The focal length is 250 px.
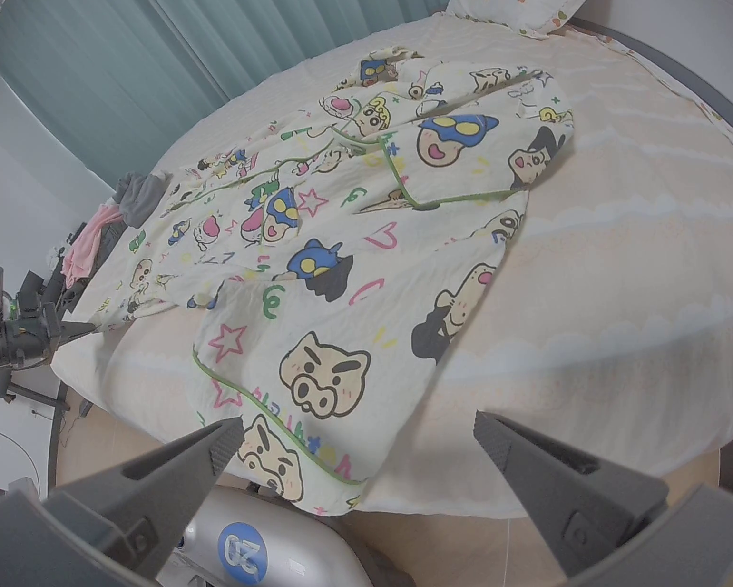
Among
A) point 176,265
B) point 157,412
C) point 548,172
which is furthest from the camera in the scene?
point 176,265

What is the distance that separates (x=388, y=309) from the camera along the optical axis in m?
0.127

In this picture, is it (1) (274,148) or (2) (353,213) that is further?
(1) (274,148)

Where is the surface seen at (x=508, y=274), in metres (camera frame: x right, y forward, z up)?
(0.076, 0.123, 0.010)

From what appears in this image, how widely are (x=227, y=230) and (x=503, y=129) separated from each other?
0.852ft

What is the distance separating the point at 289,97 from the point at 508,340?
2.177 feet

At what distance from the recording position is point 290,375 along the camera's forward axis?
125mm

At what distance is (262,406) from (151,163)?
2.532 metres

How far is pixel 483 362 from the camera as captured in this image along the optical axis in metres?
0.108

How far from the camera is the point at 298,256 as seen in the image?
0.550 ft

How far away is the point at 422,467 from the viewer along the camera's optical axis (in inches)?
3.76

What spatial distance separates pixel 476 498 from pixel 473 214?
15.2 cm

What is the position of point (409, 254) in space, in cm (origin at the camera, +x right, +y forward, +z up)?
(2.5, 13.9, 2.2)

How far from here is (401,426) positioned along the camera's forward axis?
101mm

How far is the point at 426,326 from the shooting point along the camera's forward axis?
116 mm

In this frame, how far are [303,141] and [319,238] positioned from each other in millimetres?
170

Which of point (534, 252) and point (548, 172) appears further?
point (548, 172)

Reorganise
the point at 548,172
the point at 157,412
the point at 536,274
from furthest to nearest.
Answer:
the point at 157,412
the point at 548,172
the point at 536,274

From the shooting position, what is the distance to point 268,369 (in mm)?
133

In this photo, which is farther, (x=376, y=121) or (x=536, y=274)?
(x=376, y=121)

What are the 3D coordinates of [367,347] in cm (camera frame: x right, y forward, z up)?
(0.1, 12.0, -2.7)

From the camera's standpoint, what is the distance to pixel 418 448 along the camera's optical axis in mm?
99

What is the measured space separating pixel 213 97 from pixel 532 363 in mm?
1998
